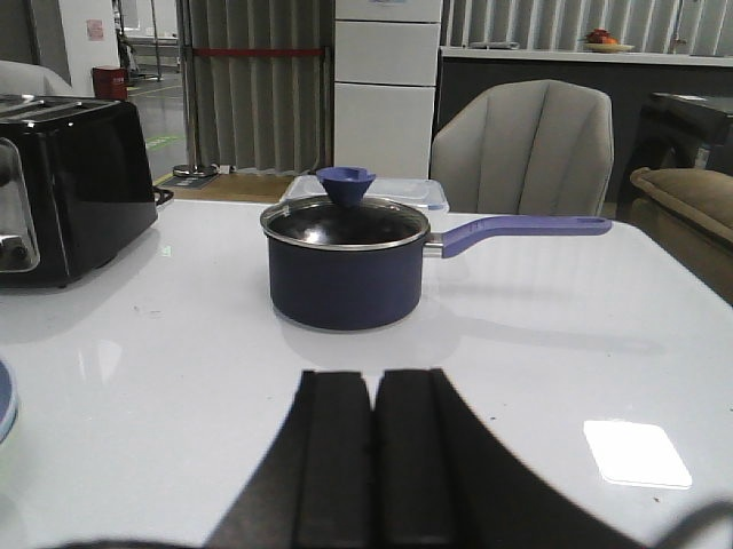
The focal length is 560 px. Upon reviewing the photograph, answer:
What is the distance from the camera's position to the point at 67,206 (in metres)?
0.59

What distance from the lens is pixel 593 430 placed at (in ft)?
1.38

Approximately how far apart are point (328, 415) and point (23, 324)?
1.801 feet

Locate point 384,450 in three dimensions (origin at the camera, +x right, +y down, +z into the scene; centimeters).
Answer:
(0.3, 3.1, 9.2)

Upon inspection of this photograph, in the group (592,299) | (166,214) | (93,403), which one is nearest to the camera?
(93,403)

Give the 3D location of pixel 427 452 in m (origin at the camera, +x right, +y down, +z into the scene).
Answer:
(0.010, 0.031, 0.091)

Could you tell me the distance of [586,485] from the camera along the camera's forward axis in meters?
0.37

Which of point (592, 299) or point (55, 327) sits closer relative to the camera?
point (55, 327)

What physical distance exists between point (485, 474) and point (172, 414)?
385mm

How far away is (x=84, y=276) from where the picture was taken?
0.65 meters

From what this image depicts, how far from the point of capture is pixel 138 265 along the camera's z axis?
0.69 metres

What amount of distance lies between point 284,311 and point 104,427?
20.0 cm

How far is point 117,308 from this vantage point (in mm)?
581

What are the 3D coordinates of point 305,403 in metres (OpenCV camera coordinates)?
(-0.010, 0.026, 0.101)

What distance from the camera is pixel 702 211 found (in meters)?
1.50

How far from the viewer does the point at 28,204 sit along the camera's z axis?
560mm

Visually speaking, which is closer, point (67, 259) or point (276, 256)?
point (276, 256)

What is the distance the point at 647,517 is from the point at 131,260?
0.60 m

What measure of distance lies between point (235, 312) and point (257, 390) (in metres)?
0.14

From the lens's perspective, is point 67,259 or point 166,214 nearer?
point 67,259

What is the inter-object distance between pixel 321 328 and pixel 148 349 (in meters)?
0.16

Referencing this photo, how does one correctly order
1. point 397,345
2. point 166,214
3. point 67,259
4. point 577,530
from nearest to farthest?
point 577,530 < point 397,345 < point 67,259 < point 166,214

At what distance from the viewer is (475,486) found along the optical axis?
0.264ft
